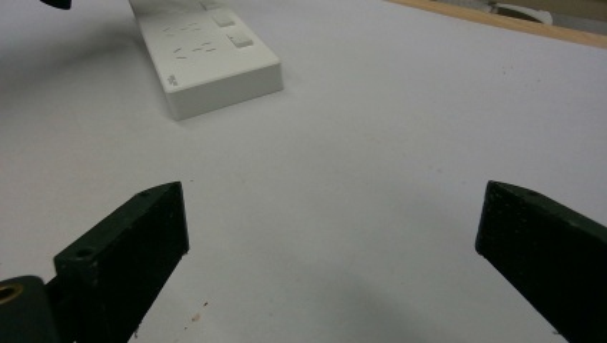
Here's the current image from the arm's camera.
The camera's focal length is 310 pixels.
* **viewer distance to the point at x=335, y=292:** 14.0 cm
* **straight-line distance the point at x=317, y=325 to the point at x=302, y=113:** 14.5 cm
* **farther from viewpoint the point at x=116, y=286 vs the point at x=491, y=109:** the point at x=491, y=109
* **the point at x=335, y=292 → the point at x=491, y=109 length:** 18.3 cm
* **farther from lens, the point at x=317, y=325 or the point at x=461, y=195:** the point at x=461, y=195
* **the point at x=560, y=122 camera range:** 21.7 cm
